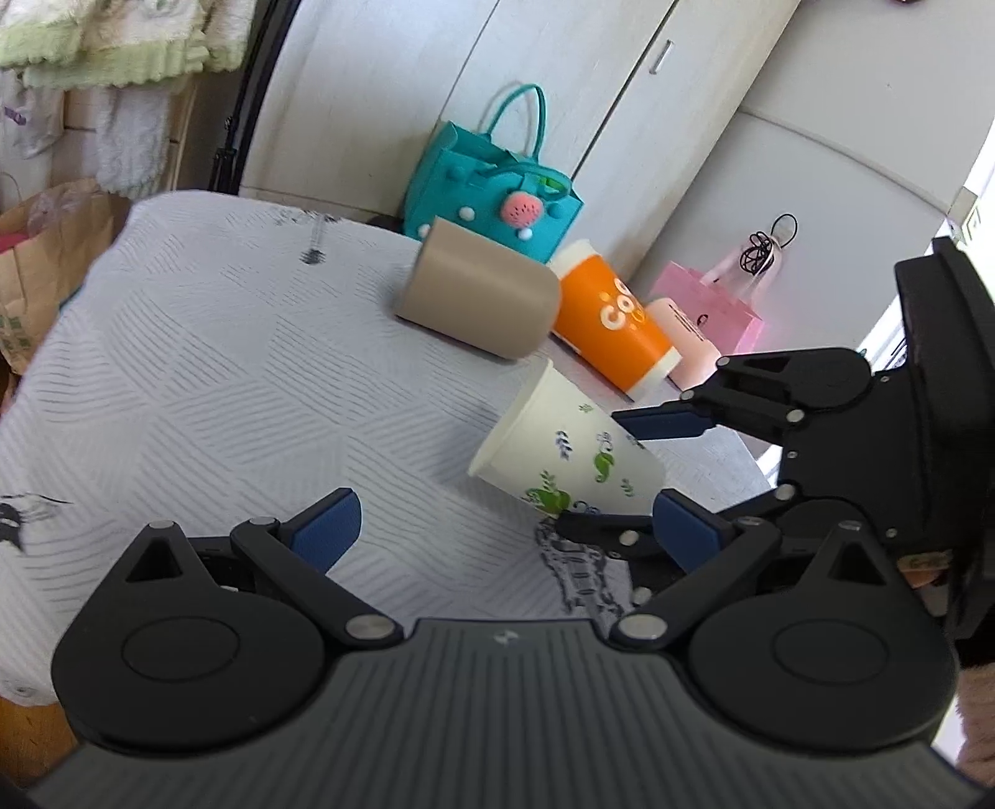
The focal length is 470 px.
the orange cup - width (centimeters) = 7.0
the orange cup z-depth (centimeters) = 37.6
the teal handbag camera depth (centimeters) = 72.8
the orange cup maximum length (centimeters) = 13.8
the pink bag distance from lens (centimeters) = 91.4
